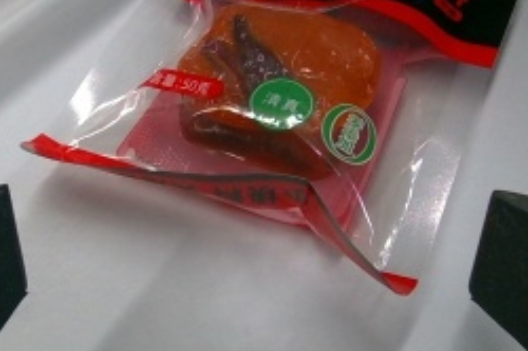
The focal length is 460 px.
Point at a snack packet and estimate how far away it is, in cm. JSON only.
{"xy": [275, 108], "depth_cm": 12.2}
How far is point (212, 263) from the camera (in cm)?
12.8
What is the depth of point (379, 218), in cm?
13.0
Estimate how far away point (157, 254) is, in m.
0.13
